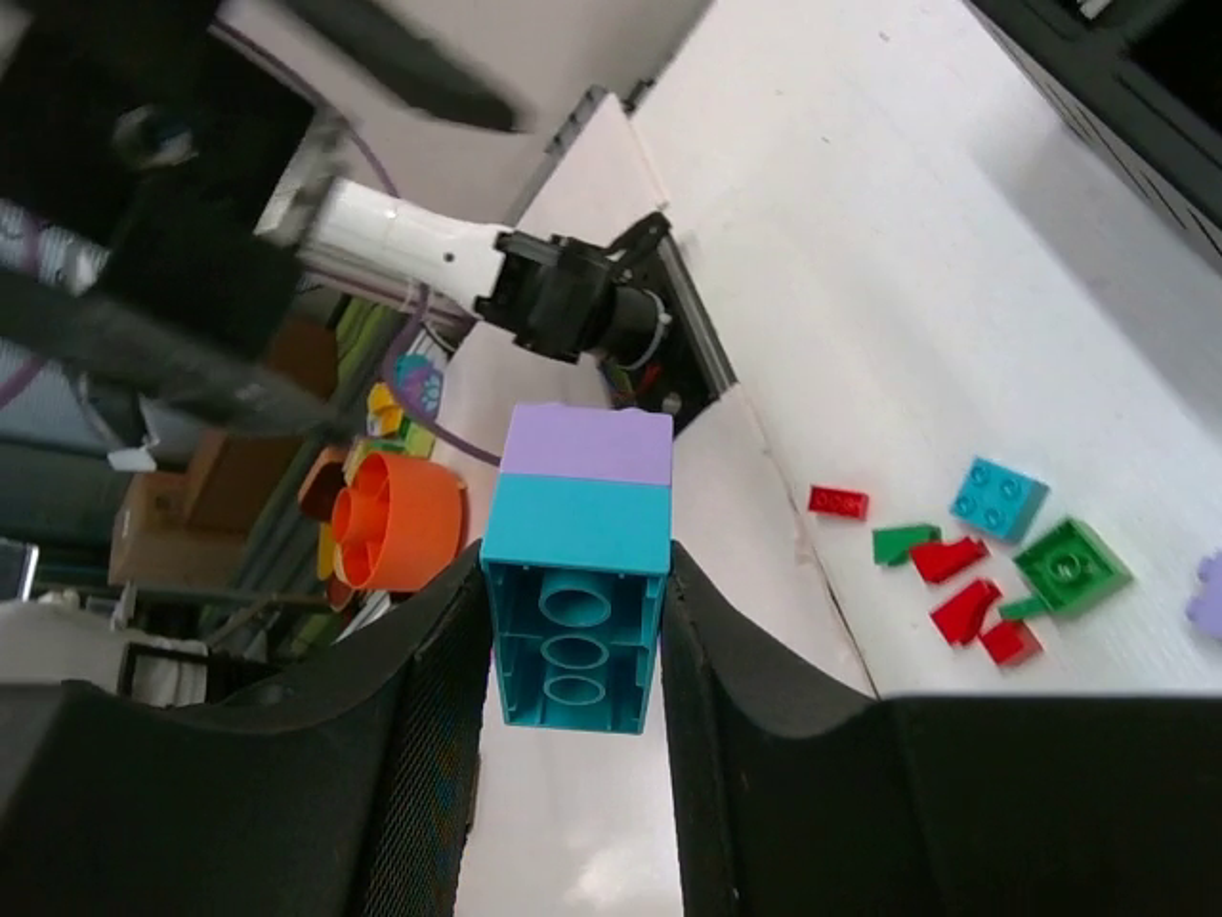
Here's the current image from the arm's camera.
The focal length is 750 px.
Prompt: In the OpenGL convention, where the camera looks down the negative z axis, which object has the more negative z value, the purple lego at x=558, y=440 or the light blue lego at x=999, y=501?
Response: The light blue lego

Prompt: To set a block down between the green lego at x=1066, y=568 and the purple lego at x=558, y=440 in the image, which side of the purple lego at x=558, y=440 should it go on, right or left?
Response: Right

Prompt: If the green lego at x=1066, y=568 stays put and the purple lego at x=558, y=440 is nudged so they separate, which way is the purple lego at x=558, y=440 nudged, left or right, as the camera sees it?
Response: Left

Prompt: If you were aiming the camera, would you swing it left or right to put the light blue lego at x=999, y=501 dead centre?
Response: Right

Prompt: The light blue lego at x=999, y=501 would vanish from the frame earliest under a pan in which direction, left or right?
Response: Left

